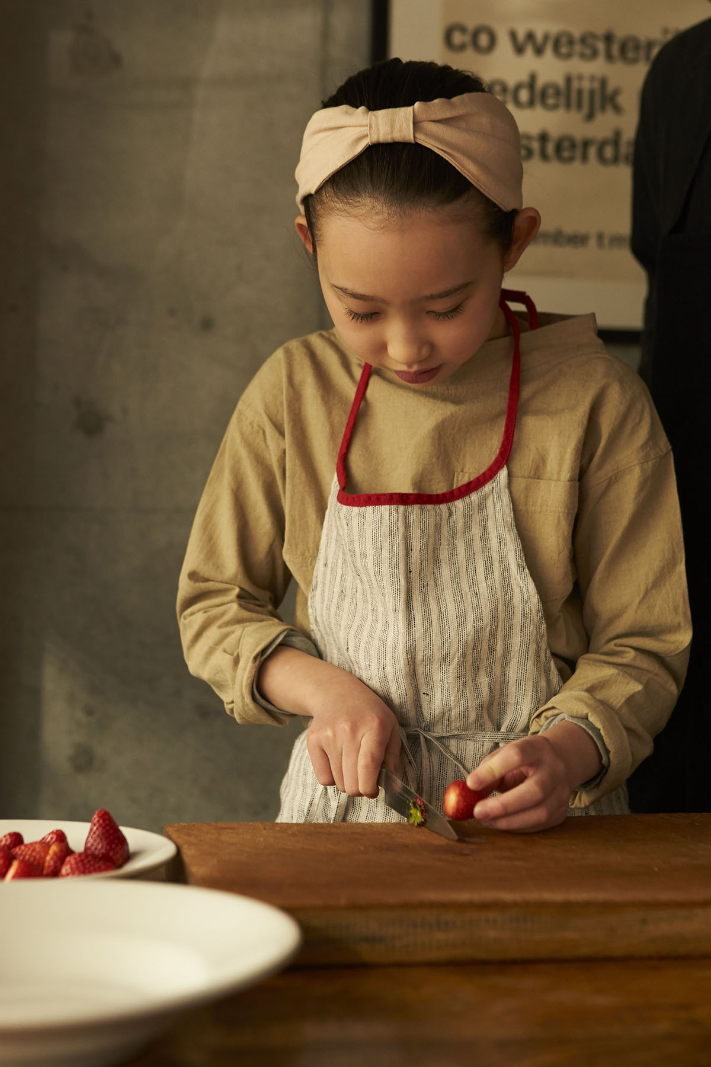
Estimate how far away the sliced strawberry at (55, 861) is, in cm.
134.4
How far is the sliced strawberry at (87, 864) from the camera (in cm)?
132.4
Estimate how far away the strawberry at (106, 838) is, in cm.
135.0
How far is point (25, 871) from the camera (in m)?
1.326
